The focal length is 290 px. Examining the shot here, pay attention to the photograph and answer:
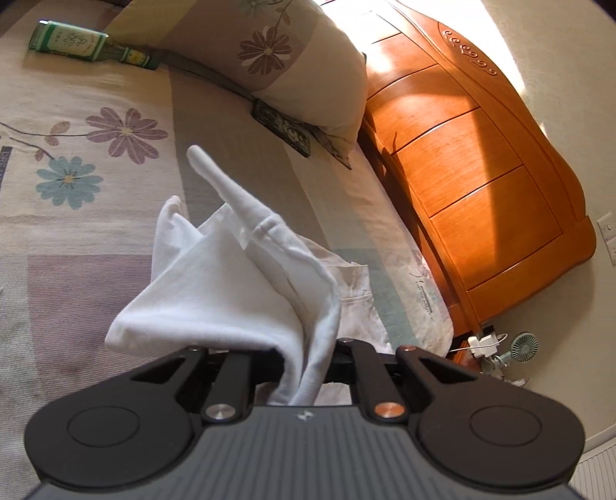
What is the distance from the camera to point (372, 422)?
0.056 meters

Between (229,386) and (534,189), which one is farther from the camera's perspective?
(534,189)

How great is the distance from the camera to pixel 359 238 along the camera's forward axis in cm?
57.2

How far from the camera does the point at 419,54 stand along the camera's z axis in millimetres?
880

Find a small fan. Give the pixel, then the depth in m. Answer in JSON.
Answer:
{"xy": [523, 346], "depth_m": 0.697}

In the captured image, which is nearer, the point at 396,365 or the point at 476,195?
the point at 396,365

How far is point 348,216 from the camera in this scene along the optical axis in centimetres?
58.7

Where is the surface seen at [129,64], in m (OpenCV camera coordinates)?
(-0.282, -0.316, 0.316)

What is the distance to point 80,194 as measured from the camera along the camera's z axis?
206 mm

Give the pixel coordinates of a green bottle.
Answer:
(84,46)

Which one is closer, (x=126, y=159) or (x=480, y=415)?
(x=480, y=415)

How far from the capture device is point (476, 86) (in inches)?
30.80

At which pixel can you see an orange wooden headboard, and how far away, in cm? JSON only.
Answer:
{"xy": [481, 172], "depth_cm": 76.4}

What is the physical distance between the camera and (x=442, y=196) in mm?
825

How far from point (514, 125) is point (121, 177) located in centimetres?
110.7

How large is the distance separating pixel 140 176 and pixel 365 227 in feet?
1.546

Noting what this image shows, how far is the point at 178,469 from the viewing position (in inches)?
1.54

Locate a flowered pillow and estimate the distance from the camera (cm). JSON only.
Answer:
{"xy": [270, 58], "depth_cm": 44.9}

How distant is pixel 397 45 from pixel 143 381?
134.9 cm

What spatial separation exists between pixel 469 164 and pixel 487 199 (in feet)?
0.427

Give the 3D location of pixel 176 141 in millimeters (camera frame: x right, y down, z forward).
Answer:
(-169, -155, 328)

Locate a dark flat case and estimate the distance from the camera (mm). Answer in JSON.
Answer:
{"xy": [280, 127], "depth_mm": 549}
